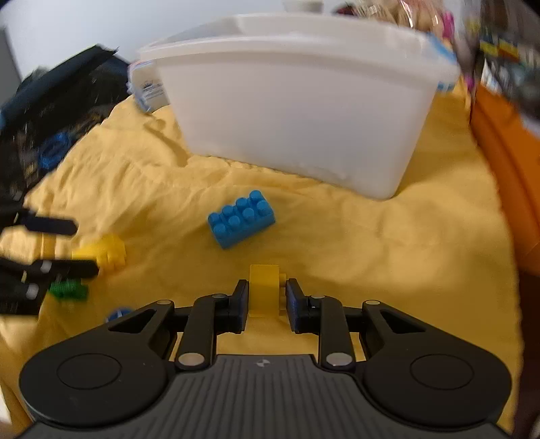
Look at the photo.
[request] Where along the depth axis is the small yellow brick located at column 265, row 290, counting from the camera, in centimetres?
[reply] 13.2 centimetres.
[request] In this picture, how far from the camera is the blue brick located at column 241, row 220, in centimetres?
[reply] 19.2 centimetres.
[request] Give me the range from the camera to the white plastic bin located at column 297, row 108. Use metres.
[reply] 0.177 metres.
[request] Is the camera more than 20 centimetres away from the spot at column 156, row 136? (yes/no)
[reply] Yes.
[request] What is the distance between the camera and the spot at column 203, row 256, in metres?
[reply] 0.195 metres.
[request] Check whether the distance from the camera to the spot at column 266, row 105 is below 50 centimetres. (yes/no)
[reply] Yes.
